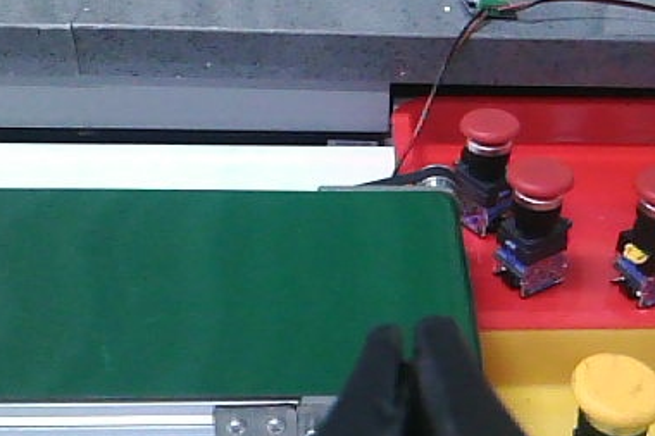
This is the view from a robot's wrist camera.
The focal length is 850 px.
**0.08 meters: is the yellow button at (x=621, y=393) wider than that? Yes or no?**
no

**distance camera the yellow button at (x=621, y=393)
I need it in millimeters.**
340

